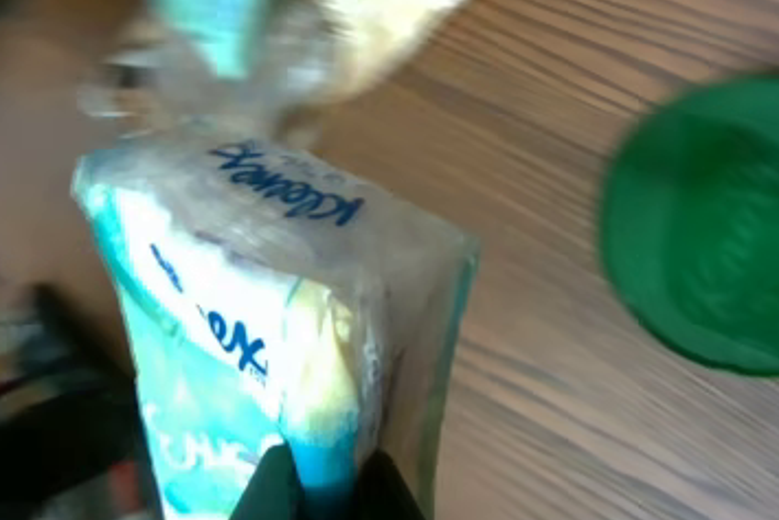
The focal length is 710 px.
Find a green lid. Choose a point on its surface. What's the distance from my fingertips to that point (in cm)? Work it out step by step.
Where the fingertips would meet: at (349, 485), depth: about 9.5 cm
Green lid: at (775, 224), depth: about 14.3 cm
Ahead = object depth - fingertip depth = 14.3 - 9.5 = 4.8 cm
Right of the fingertips: about 8.6 cm
Down from the fingertips: about -3.5 cm
Distance = sqrt(ahead^2 + right^2 + down^2) = sqrt(4.8^2 + 8.6^2 + (-3.5)^2) = 10.5 cm
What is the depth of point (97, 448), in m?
0.496
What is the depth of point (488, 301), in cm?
29.8
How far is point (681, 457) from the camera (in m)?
0.253
